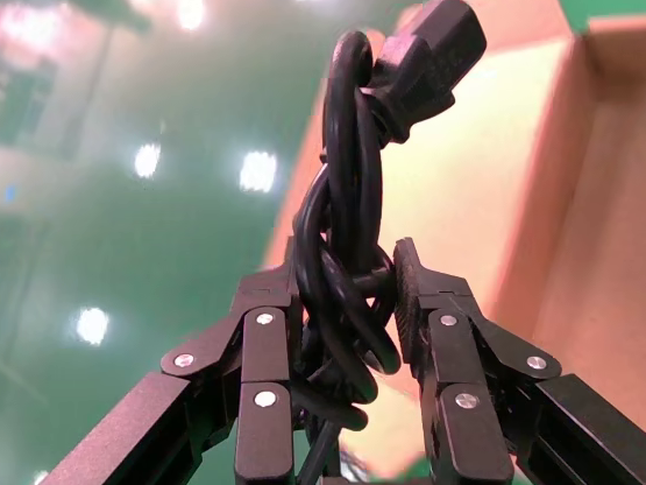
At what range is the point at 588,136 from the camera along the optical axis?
0.958 ft

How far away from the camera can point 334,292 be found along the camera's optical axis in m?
0.138

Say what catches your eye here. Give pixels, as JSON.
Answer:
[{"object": "power cord", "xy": [347, 216]}]

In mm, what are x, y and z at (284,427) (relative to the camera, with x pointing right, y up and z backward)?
(-7, -33, -89)

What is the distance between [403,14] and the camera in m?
0.385

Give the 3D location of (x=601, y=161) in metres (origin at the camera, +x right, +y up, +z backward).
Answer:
(0.157, 0.046, -0.286)

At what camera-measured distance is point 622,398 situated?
25.2 cm

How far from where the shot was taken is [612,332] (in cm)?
26.1

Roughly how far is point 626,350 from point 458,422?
0.699ft

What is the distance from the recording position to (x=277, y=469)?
3.19 inches

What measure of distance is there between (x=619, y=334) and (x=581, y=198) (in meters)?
0.078

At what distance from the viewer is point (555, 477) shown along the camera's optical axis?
101mm

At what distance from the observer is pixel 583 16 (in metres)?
0.306

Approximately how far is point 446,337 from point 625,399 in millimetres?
194
